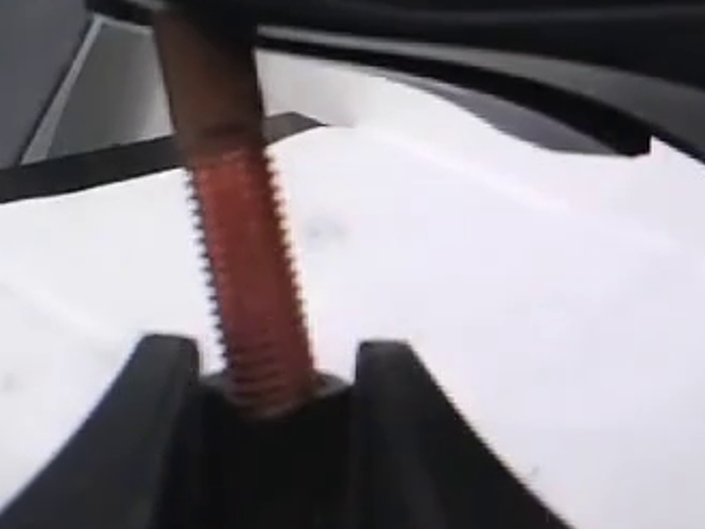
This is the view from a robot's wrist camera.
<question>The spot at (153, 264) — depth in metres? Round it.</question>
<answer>0.58 meters</answer>
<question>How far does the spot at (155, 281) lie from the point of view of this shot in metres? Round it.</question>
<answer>0.56 meters</answer>
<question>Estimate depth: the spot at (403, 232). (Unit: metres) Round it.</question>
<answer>0.68 meters</answer>
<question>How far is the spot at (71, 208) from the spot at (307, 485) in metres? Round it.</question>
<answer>0.54 meters</answer>
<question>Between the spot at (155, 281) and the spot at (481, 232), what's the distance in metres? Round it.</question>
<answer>0.23 meters</answer>
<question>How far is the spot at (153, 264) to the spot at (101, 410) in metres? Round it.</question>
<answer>0.49 meters</answer>
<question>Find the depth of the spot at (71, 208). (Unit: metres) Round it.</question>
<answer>0.63 meters</answer>
